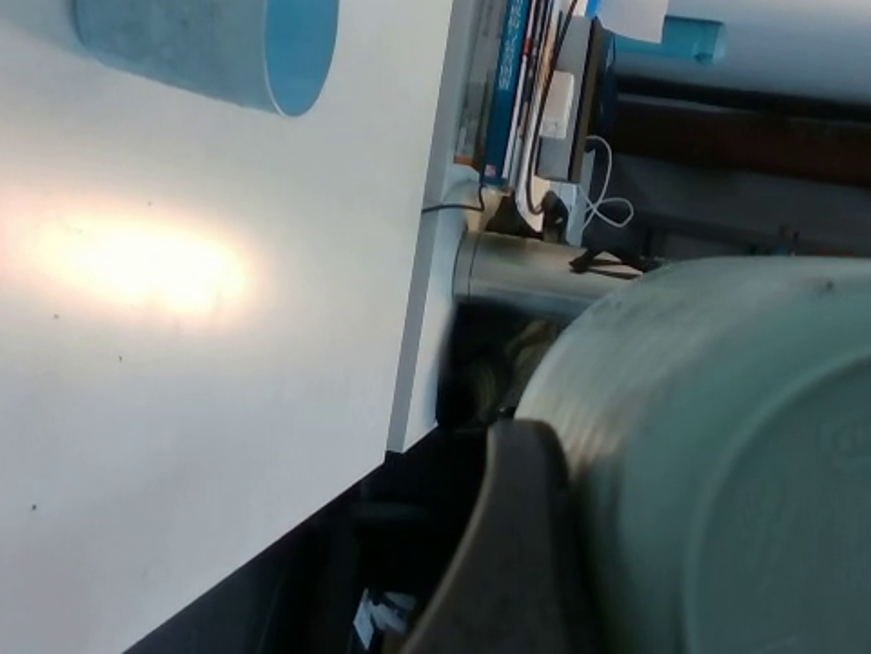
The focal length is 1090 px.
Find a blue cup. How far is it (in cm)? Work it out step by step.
Pixel: (211, 11)
Opposite edges: (74, 10), (337, 18)
Apparent size = √((337 - 74)² + (18 - 10)²) = 263 px
Actual size ≈ 10.8 cm
Depth = focal length · actual size / apparent size = 1090 · 10.8 / 263 = 44.8 cm
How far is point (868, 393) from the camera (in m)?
0.09
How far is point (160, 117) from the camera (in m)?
0.52
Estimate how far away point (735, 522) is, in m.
0.09
